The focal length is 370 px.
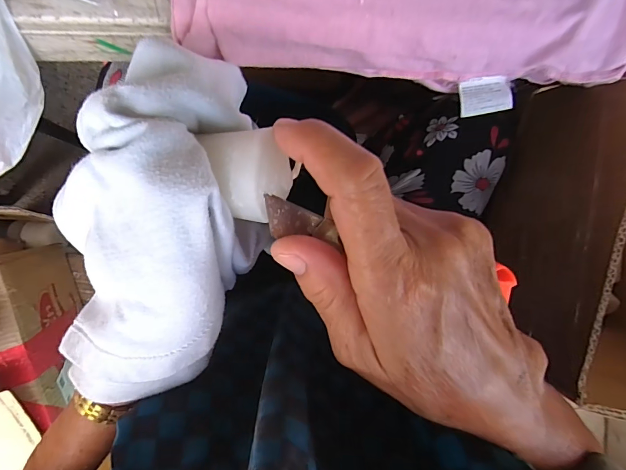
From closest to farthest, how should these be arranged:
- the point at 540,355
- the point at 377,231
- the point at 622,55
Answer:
the point at 377,231 < the point at 540,355 < the point at 622,55

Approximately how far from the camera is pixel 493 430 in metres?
0.16

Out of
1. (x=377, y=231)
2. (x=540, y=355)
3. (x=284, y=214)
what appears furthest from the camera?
(x=540, y=355)

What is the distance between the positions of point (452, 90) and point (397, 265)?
0.21m

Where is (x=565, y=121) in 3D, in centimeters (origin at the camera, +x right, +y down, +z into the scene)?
(21.7, -9.8, 35.1)

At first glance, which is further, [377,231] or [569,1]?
[569,1]

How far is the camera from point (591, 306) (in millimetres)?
288

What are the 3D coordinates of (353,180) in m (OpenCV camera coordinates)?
(0.013, -0.018, 0.124)

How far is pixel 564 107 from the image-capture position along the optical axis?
358 mm

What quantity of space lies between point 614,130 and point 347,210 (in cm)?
28.3

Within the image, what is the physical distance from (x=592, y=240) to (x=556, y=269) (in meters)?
0.03

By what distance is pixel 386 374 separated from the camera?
0.477 feet

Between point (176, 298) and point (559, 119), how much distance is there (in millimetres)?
370

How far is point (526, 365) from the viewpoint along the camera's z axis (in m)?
0.16

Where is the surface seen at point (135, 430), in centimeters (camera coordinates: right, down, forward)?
(-8.3, 9.1, 16.7)

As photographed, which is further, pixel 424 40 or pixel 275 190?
pixel 424 40

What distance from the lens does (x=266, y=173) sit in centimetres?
14.0

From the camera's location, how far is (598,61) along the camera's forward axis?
0.894 feet

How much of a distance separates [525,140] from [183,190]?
374mm

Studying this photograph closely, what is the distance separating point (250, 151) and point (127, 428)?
140 millimetres

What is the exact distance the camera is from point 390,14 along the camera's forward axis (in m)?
0.23

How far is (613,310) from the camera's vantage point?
65.1 cm

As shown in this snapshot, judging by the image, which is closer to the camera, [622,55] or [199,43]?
[199,43]
